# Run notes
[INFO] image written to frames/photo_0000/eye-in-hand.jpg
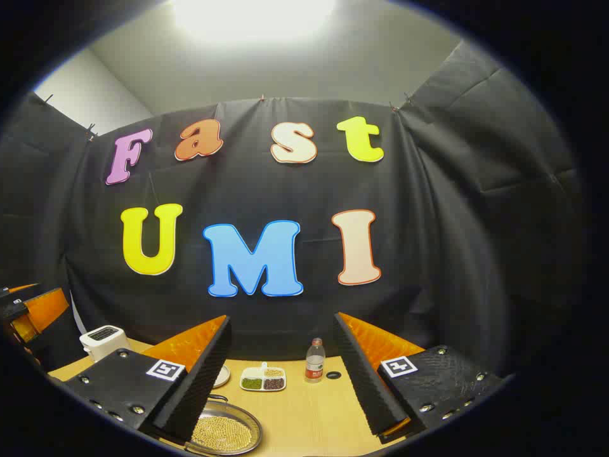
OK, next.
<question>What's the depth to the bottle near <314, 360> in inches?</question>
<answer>19.1</answer>
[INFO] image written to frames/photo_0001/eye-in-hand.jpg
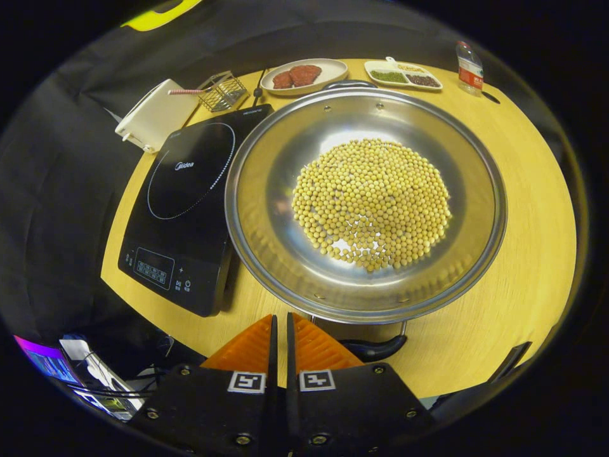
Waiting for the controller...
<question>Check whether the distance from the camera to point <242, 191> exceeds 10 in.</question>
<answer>No.</answer>
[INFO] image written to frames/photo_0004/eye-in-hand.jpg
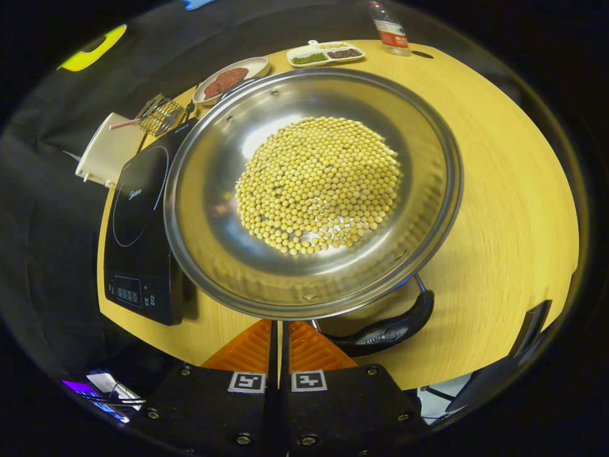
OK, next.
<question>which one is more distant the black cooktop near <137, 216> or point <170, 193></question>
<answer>black cooktop near <137, 216></answer>
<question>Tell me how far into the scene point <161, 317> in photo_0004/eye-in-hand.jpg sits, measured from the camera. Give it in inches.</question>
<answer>6.8</answer>
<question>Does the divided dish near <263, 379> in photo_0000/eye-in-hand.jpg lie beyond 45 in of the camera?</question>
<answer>No.</answer>
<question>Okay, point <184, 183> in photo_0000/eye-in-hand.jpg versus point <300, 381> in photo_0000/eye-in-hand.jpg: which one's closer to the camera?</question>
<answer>point <300, 381> in photo_0000/eye-in-hand.jpg</answer>
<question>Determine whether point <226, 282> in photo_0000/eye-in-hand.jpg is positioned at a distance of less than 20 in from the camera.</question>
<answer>No.</answer>
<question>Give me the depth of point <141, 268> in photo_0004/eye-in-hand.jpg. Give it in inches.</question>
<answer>7.7</answer>
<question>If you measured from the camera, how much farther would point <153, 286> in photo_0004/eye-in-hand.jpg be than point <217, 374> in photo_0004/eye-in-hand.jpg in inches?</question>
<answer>4.9</answer>
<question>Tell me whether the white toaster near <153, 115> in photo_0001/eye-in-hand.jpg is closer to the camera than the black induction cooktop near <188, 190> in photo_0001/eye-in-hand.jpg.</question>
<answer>No.</answer>
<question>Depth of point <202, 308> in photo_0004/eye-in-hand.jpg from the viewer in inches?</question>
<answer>8.4</answer>
